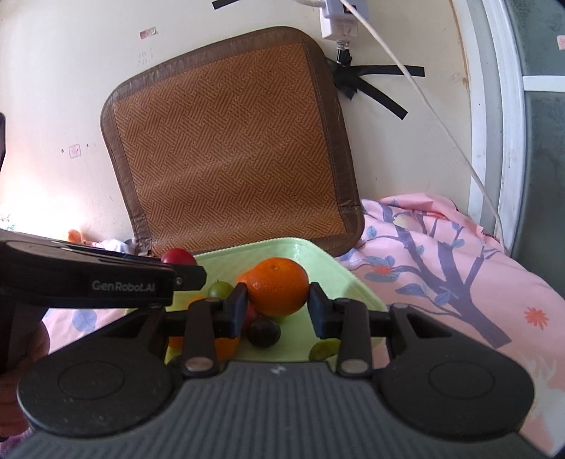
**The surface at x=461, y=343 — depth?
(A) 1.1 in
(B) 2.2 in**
(B) 2.2 in

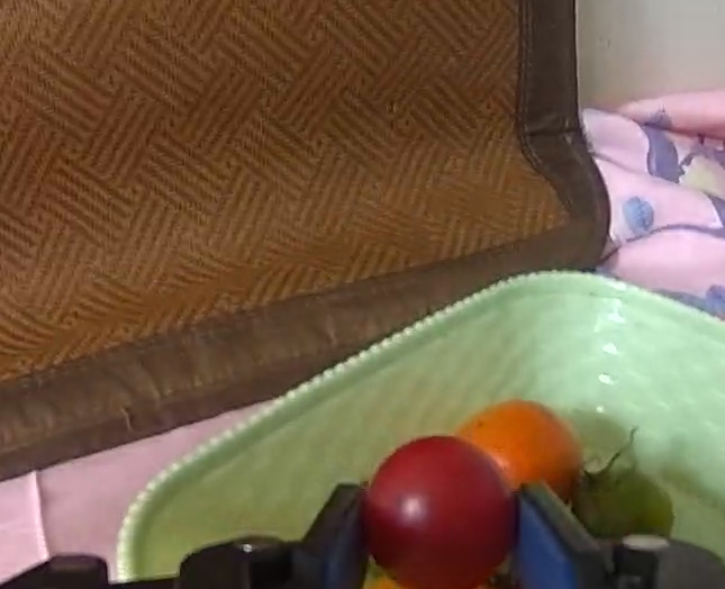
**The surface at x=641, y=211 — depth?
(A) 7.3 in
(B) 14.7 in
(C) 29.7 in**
(B) 14.7 in

